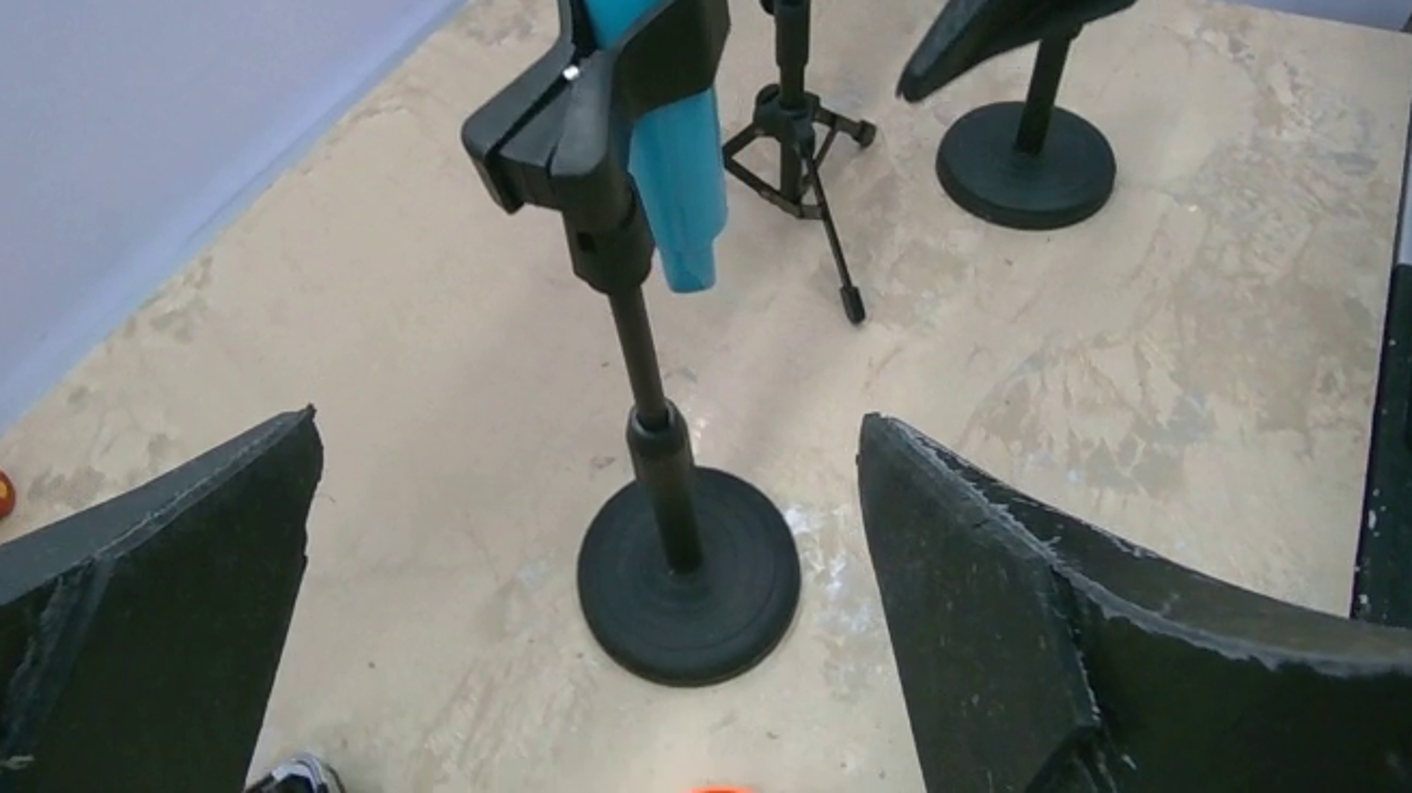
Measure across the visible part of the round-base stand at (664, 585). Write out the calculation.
Actual size ~ 10.6 cm
Opposite edges: (583, 605), (797, 553)
Apparent size = sqrt((797 - 583)**2 + (605 - 553)**2) = 220 px
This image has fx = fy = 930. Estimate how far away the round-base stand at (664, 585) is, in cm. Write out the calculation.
Distance = focal length * actual size / apparent size = 930 * 10.6 / 220 = 44.8 cm
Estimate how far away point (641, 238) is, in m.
0.27
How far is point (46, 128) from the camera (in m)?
0.58
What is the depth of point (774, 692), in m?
0.42
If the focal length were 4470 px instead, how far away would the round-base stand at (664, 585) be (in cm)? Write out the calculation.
Distance = focal length * actual size / apparent size = 4470 * 10.6 / 220 = 215.4 cm
